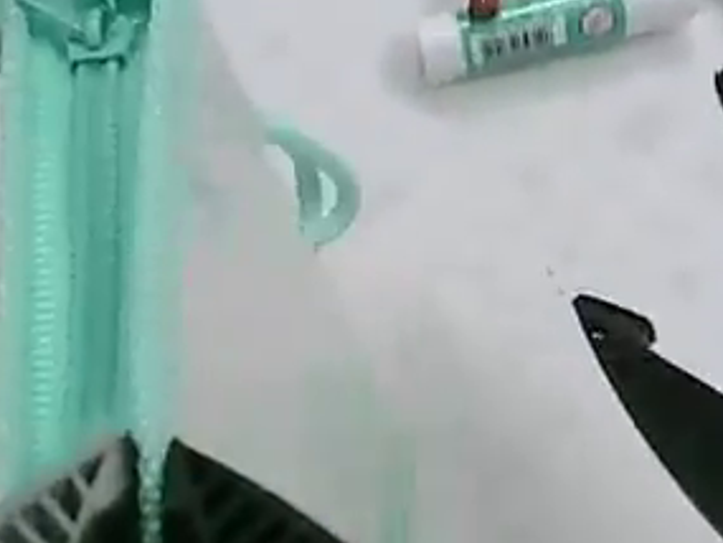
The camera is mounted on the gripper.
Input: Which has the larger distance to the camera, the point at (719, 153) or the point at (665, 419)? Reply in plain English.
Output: The point at (719, 153) is further away.
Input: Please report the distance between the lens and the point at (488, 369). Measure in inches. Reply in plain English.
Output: I'd say 14.9 inches.
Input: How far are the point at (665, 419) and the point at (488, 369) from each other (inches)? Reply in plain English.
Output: Straight line: 4.5 inches.
